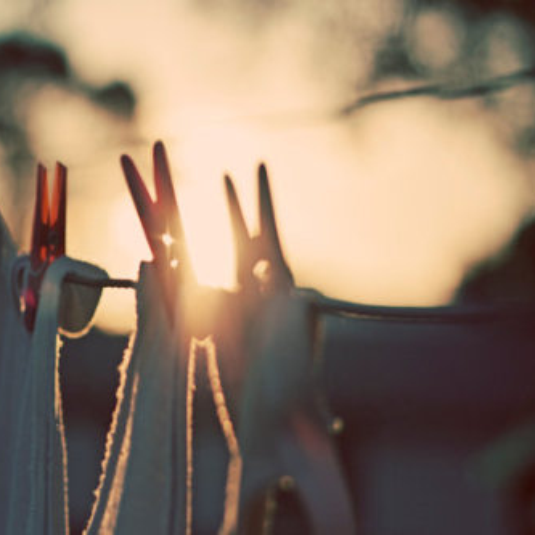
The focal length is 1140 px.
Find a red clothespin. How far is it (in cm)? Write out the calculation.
Position in the image: (161, 224)
Edges: (155, 143), (172, 318)
Apparent size = √((172 - 155)² + (318 - 143)²) = 176 px
True size ≈ 7.3 cm
Depth = focal length × true size / apparent size = 1140 × 7.3 / 176 = 47.3 cm
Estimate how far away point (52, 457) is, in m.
0.478
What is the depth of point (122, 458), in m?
0.466
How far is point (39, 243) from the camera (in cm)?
52.0
